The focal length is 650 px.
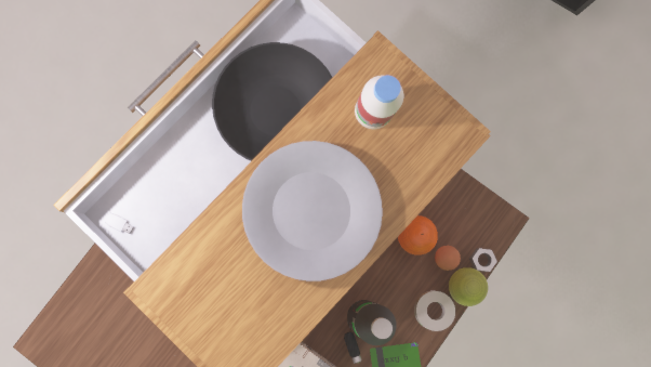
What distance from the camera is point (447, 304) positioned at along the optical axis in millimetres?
1169

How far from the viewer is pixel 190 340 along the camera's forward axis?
81.9cm

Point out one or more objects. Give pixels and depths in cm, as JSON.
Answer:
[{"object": "plate", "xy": [311, 210], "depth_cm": 84.7}, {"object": "bottle", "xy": [371, 322], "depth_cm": 99.9}, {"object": "bowl", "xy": [264, 93], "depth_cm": 94.4}, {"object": "ball", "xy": [447, 258], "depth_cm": 115.5}]

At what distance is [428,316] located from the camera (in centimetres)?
116.4

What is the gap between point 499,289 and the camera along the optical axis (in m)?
2.062

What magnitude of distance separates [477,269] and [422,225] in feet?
0.443

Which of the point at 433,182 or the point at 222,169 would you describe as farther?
the point at 222,169

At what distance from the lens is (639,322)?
2081 millimetres

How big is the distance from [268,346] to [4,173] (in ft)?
4.990

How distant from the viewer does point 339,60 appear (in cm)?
96.3

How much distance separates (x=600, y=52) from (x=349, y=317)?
4.968 feet

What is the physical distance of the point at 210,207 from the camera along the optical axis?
84.2cm

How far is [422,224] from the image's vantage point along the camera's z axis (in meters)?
1.142

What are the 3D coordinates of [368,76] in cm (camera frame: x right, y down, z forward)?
(5.7, -14.5, 88.0)

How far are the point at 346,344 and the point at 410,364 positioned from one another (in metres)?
0.120

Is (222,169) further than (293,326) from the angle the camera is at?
Yes

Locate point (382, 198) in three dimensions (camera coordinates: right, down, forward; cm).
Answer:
(7.4, 2.0, 86.0)
